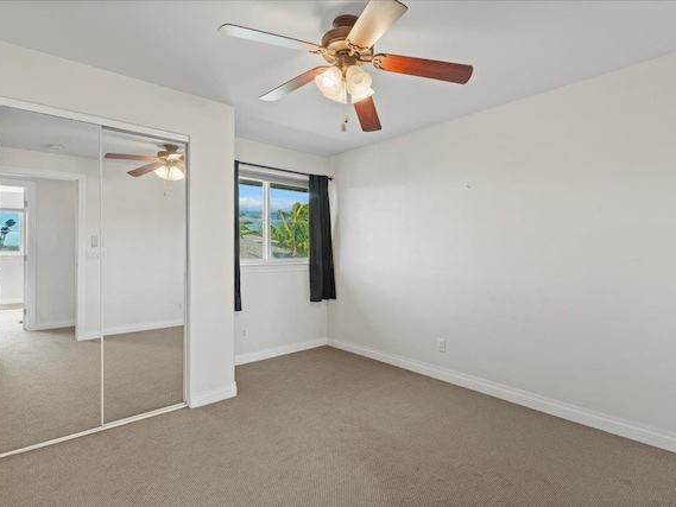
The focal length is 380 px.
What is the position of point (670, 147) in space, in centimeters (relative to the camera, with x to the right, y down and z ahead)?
(207, -66, 228)

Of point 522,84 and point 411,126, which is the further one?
point 411,126

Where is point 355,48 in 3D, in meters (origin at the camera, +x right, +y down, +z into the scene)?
(0.09, -1.02, 1.89)

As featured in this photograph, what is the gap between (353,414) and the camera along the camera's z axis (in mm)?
2876

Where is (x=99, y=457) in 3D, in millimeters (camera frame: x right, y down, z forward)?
(-1423, 1222, 2342)

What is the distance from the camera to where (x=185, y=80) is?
2759 millimetres

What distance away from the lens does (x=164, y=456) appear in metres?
2.33

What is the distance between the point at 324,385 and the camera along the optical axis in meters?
3.50

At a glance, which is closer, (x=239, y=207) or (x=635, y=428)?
(x=635, y=428)

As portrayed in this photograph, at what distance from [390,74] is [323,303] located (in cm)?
304

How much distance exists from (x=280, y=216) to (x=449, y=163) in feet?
6.89

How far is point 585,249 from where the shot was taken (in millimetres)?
2648

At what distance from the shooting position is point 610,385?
2.53 meters

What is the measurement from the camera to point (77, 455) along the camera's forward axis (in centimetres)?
237

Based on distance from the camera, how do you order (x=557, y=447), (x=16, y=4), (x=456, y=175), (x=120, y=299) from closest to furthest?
(x=16, y=4) < (x=557, y=447) < (x=120, y=299) < (x=456, y=175)

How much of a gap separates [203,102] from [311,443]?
266 cm

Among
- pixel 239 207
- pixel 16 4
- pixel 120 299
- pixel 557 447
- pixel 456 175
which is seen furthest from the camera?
pixel 239 207

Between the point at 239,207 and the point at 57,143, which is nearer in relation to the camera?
the point at 57,143

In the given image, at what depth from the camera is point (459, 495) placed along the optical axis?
6.28 feet

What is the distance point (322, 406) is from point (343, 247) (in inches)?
83.0

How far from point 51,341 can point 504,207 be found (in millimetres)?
3516

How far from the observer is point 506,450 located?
233 centimetres

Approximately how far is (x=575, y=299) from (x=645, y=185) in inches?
34.6
